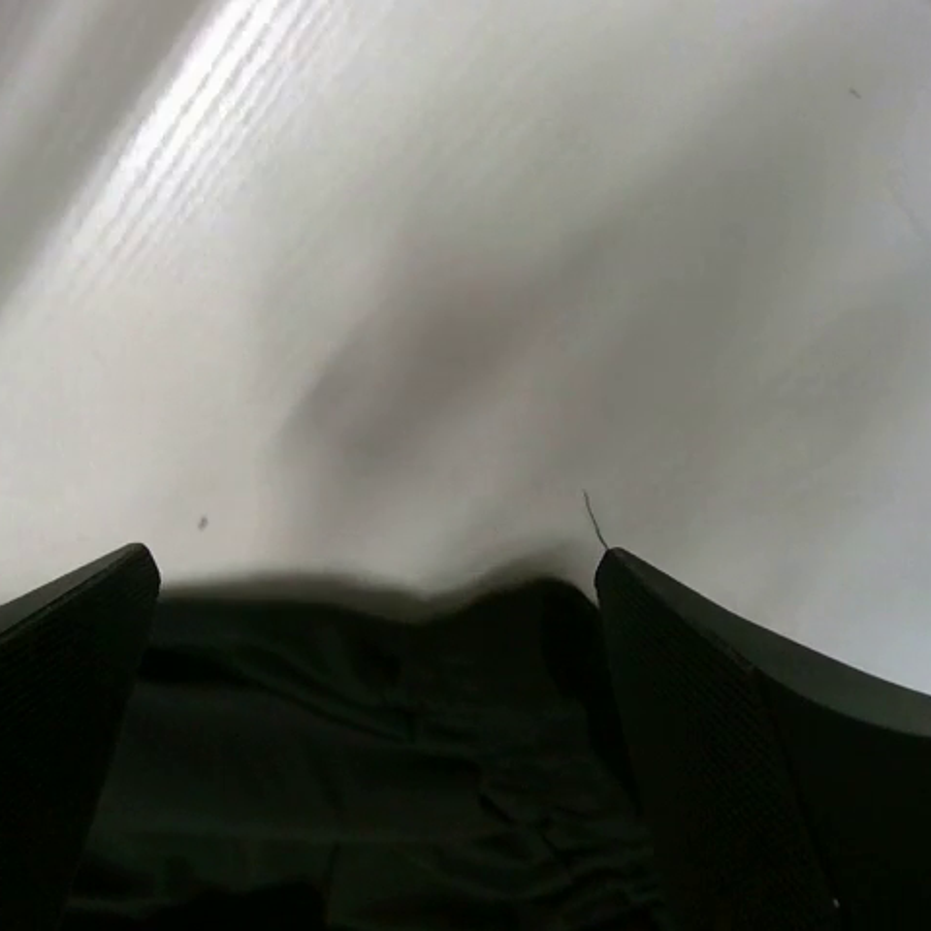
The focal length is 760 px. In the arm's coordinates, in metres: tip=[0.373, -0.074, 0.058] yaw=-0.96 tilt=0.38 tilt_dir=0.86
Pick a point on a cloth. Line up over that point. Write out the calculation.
Cloth: at (425, 774)
Spot straight below the gripper: (399, 450)
Gap right in the picture ≈ 0.010 m
Gap up in the picture ≈ -0.092 m
Picture right, in the arm's axes = (cos(yaw), sin(yaw)) = (cos(-0.96), sin(-0.96)) = (0.574, -0.819)
Picture up, in the arm's axes = (-sin(yaw), cos(yaw)) = (0.819, 0.574)
Move = gap right * picture right + gap up * picture up = 0.010 * (0.574, -0.819) + (-0.092) * (0.819, 0.574) = (-0.070, -0.061) m
New position = tip + move = (0.373, -0.074) + (-0.070, -0.061) = (0.303, -0.135) m
Distance to move = sqrt((-0.070)^2 + (-0.061)^2) = 0.093 m
Lined up to begin with (within 0.02 m)? 0.093 >= 0.02, so no
